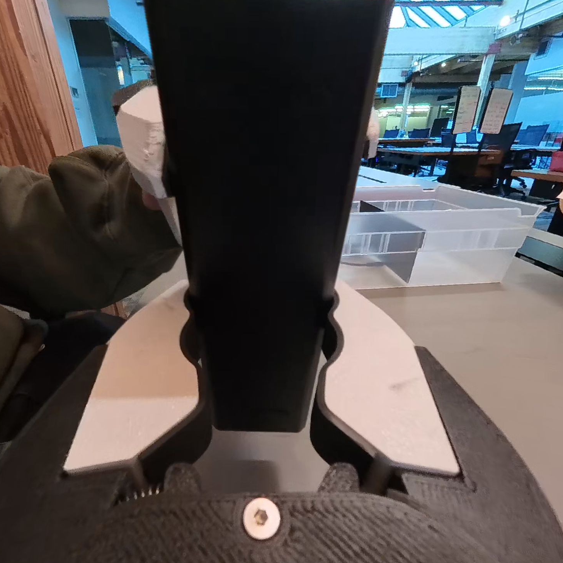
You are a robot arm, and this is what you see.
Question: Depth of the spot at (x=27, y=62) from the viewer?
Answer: 67.3 centimeters

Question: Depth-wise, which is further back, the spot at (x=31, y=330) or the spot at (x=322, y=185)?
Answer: The spot at (x=31, y=330)

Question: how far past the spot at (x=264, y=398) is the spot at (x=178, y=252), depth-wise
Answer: 15.4 centimeters

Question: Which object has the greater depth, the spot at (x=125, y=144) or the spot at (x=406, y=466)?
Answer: The spot at (x=125, y=144)

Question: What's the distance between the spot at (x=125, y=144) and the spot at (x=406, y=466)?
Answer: 11.7 centimeters

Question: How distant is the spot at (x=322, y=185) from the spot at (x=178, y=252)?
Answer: 22.9 centimeters

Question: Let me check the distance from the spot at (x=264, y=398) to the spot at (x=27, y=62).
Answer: 92.8 centimeters

